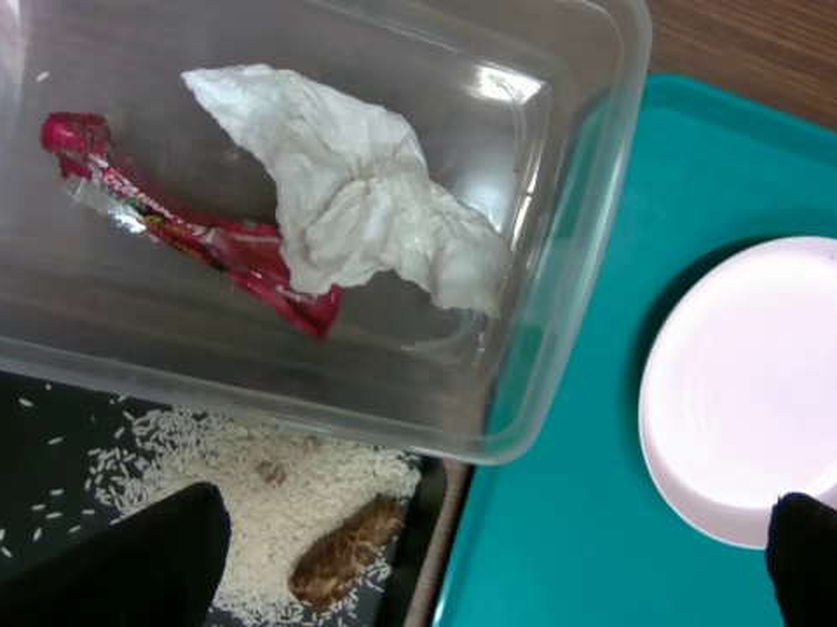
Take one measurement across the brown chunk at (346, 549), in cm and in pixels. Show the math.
Real size ≈ 2.7 cm
Edge pixels: (328, 534), (365, 566)
Size in the image = sqrt((365 - 328)^2 + (566 - 534)^2) = 49 px
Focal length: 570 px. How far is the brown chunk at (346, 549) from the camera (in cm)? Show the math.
Depth = focal length * real size / size in the image = 570 * 2.7 / 49 = 31.4 cm
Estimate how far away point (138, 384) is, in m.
0.199
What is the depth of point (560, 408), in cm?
33.0
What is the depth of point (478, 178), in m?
0.303
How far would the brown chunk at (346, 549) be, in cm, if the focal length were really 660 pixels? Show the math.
Depth = focal length * real size / size in the image = 660 * 2.7 / 49 = 36.4 cm
